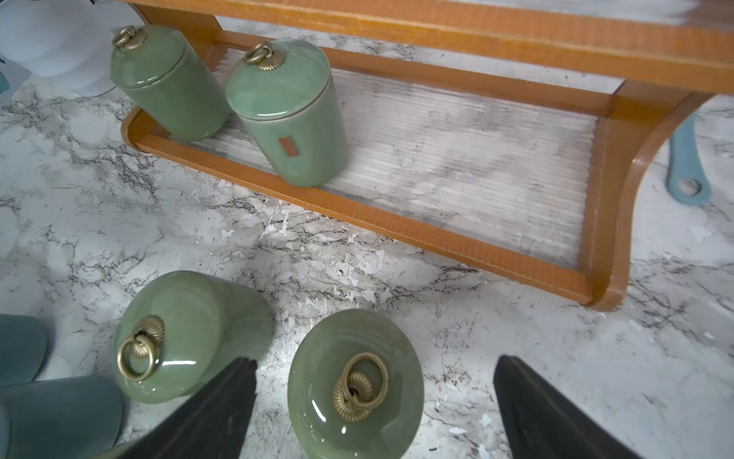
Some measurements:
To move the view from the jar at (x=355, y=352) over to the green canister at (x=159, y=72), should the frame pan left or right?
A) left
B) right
A)
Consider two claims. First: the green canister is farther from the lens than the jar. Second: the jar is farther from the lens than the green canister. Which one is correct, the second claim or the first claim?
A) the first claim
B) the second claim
A)
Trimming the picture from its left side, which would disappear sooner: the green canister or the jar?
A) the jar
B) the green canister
B)
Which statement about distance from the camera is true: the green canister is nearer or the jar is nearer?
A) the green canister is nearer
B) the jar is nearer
B)
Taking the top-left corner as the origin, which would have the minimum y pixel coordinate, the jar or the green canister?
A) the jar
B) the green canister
B)
